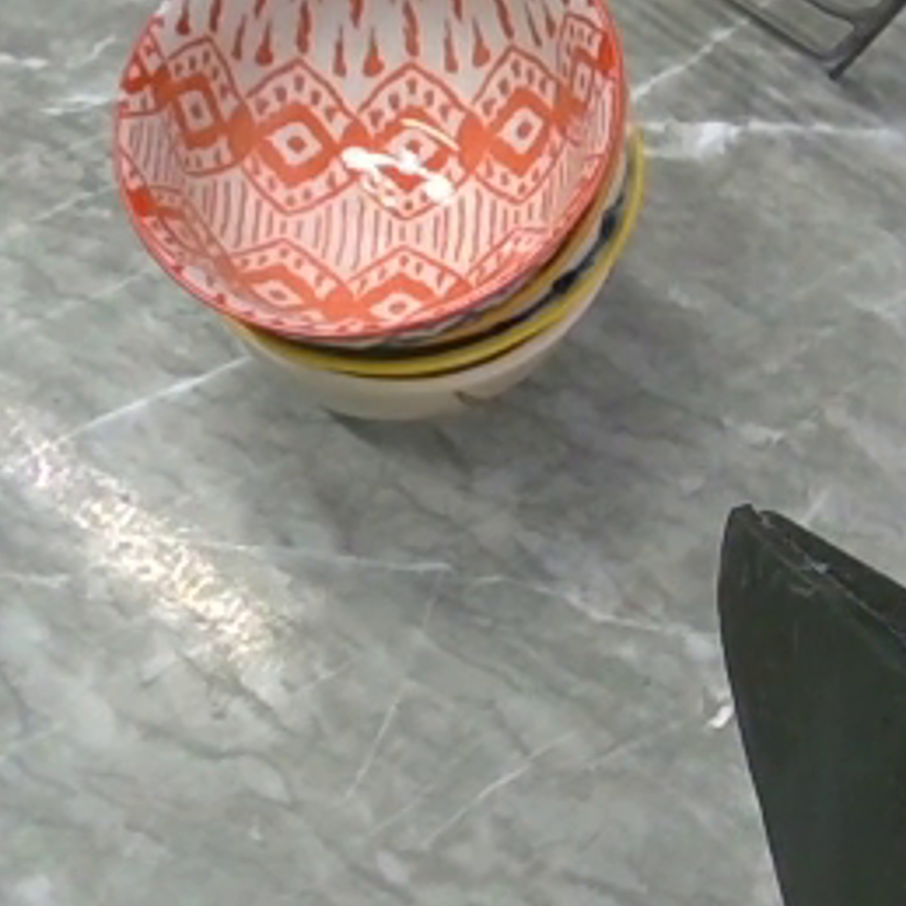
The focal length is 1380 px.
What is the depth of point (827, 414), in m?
0.404
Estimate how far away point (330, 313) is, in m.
0.336
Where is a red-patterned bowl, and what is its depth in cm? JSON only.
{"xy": [379, 99], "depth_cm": 36.3}
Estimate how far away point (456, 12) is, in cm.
35.0
